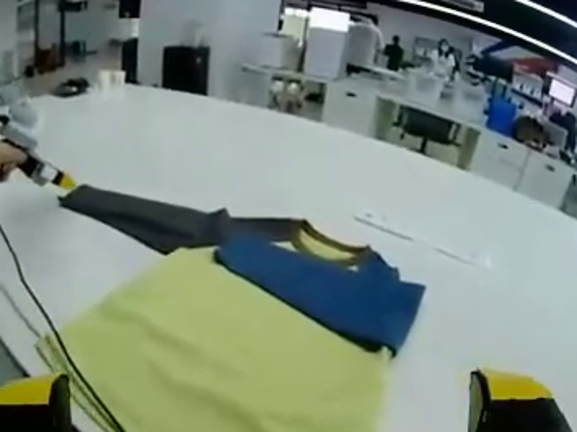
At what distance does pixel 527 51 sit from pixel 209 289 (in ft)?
22.334

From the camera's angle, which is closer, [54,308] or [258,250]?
[54,308]

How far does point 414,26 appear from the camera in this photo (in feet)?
18.447

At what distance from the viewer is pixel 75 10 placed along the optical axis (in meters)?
4.278

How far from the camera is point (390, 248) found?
59.1 cm

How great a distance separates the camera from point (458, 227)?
2.309ft

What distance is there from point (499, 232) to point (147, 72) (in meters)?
3.312

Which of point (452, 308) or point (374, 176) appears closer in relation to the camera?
point (452, 308)

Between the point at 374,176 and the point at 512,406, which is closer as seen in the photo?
the point at 512,406

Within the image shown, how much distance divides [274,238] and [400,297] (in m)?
0.221

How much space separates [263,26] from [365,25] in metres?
1.392

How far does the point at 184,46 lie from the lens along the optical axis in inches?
99.58

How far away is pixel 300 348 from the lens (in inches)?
14.75

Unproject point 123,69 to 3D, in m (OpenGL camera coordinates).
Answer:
(-1.791, 1.636, -3.238)

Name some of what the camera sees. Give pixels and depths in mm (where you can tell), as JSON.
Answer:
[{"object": "black cable", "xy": [64, 341]}, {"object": "white table", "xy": [520, 308], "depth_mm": 484}, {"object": "long dark grey strip", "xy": [154, 219], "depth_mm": 560}]

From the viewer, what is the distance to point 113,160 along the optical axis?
2.443 ft

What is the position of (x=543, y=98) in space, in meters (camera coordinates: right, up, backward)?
(3.739, 1.731, -3.806)

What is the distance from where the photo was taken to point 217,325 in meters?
0.385
